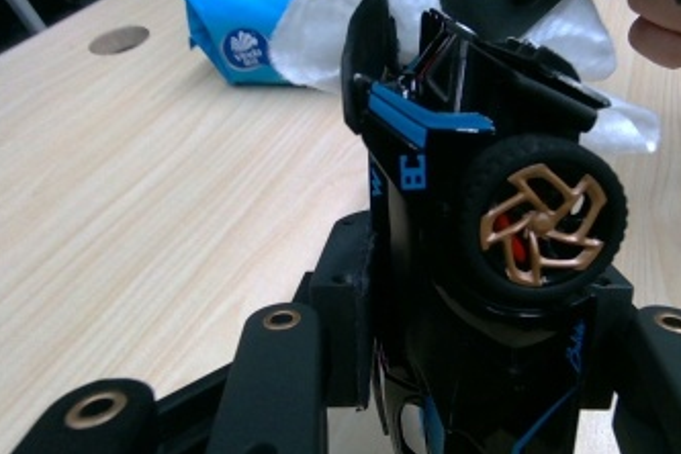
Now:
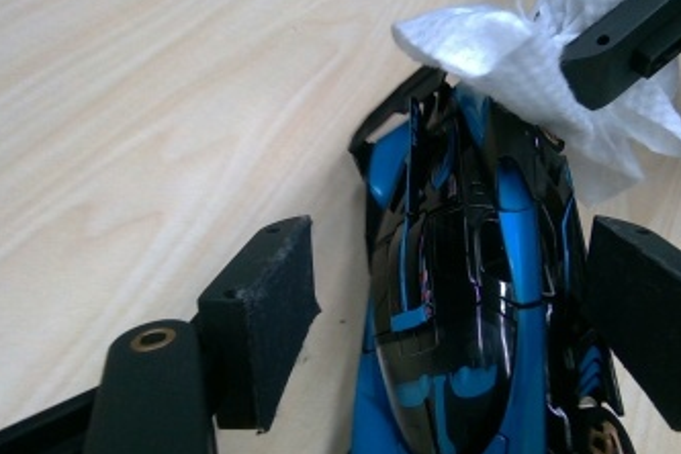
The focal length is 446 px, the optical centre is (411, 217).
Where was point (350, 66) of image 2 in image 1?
hidden
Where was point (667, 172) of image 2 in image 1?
out of view
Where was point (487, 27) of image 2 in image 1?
moved
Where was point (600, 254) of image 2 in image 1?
on the gripper
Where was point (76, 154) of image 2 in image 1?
[174, 335]
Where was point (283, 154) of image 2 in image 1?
hidden
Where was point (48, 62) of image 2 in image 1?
[150, 259]
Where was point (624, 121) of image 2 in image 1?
moved
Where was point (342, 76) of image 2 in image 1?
hidden
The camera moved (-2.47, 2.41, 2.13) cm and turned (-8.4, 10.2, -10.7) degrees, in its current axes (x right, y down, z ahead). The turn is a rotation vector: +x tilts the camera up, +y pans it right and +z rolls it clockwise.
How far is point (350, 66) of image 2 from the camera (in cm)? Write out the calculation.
In image 1: hidden, so can't triangulate
Estimated depth ~ 21.0 cm
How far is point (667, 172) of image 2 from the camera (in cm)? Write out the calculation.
In image 1: out of view, so can't triangulate
Estimated depth ~ 21.7 cm
